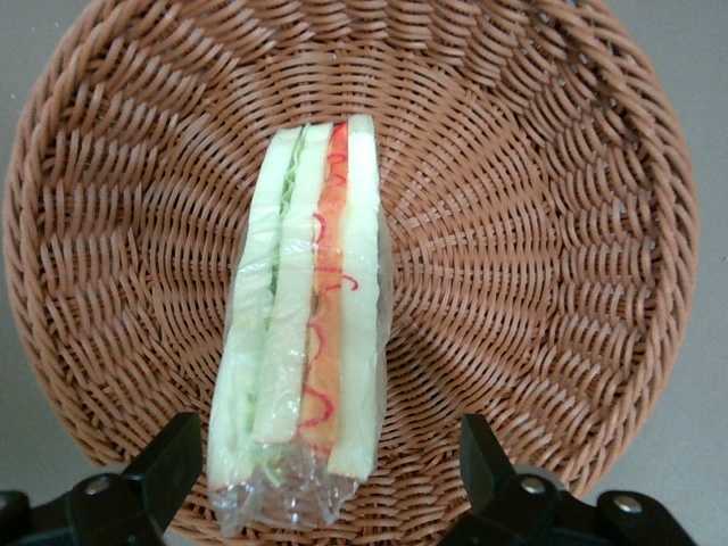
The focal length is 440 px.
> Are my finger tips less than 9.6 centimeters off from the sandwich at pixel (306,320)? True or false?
True.
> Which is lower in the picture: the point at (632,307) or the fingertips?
The fingertips.
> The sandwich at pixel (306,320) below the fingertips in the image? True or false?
False.
